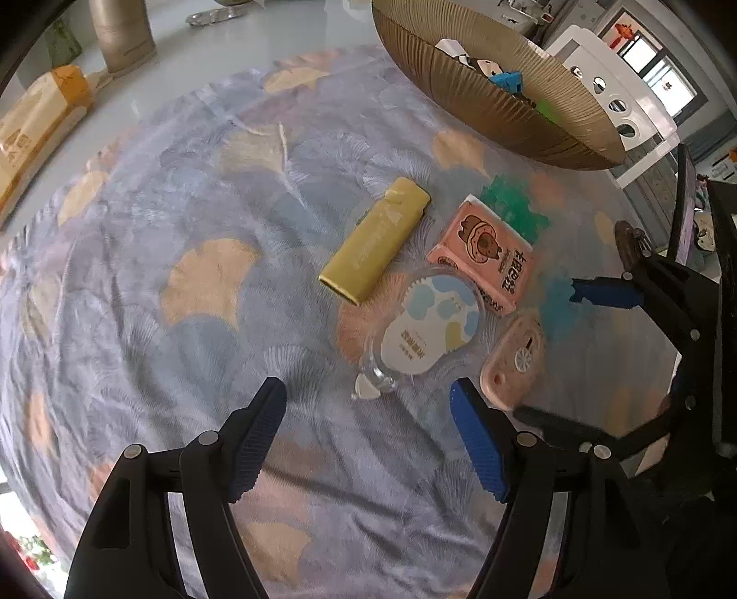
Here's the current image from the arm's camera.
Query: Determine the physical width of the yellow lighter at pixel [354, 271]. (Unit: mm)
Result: The yellow lighter at pixel [354, 271]: about 24 mm.
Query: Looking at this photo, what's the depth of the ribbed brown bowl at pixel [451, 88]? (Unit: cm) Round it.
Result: Roughly 13 cm from the viewpoint.
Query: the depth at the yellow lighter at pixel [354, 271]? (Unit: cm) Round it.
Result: Maybe 13 cm.
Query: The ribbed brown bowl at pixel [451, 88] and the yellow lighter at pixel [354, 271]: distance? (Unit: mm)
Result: Somewhere around 132 mm.
